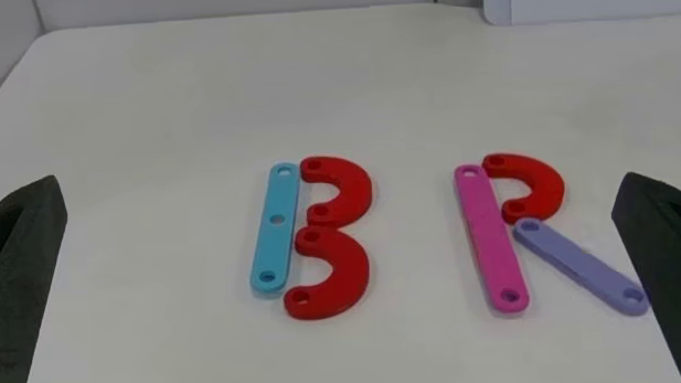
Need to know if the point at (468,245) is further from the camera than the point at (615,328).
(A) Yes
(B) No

A

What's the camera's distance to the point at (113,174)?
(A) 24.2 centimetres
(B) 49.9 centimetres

B

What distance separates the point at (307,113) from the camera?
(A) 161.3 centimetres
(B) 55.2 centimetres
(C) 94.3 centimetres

B

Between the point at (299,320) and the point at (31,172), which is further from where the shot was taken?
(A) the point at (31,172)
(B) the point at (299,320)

A

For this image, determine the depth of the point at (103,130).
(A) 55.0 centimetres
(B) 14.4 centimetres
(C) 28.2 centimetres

A

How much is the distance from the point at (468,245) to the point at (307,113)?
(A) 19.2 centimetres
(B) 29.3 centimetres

A

